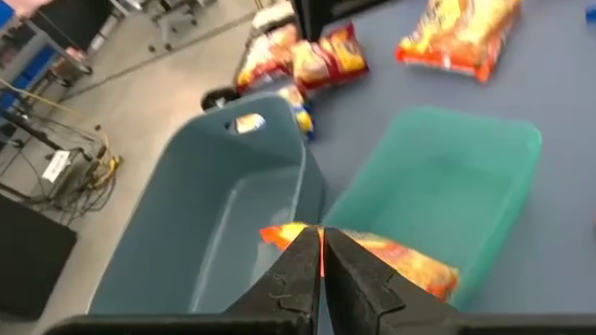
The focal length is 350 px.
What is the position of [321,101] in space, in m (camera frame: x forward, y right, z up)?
(0.533, 0.034, 0.099)

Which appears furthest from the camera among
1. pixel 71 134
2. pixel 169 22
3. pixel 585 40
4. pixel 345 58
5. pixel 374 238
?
pixel 169 22

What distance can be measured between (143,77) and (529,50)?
12.229 feet

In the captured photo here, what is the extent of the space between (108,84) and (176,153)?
4.196 m

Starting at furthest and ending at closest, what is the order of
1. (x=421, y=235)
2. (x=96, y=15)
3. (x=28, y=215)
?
(x=96, y=15) > (x=28, y=215) > (x=421, y=235)

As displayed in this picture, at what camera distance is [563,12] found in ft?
1.354

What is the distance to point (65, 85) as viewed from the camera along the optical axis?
15.110 ft

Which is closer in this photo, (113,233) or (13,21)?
(113,233)

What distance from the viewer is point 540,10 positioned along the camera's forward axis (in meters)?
0.430

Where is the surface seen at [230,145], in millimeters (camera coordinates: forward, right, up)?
(460, -89, 28)

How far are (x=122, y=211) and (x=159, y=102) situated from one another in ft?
3.635

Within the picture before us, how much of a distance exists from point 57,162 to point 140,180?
115.0 centimetres

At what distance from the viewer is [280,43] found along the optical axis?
0.637m

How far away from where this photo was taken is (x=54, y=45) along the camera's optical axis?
430.6 cm

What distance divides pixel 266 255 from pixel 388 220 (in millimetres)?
147

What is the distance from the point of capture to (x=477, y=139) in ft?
1.060

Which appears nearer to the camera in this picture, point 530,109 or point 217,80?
point 530,109

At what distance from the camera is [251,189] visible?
483mm

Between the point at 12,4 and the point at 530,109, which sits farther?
the point at 12,4

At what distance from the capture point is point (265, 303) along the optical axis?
0.060 metres

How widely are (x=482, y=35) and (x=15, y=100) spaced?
12.977 ft

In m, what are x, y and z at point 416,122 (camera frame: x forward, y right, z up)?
(0.354, 0.119, 0.045)

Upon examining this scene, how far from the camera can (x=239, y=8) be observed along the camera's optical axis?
132.38 inches
